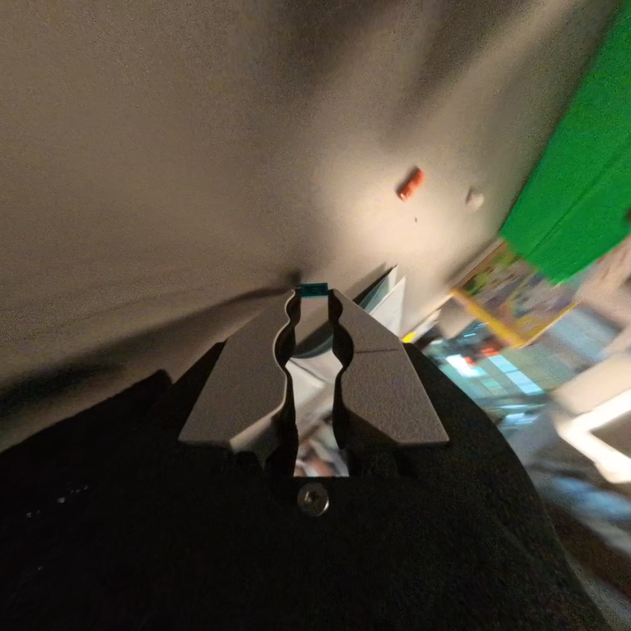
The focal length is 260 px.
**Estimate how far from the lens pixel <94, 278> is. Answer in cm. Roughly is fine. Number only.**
8

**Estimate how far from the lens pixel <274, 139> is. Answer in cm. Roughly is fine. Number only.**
8

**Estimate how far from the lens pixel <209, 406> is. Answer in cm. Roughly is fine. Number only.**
7

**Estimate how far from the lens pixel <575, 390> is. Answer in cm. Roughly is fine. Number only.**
68

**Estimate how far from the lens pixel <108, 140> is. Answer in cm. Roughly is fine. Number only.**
6

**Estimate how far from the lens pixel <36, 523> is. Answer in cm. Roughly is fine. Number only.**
8

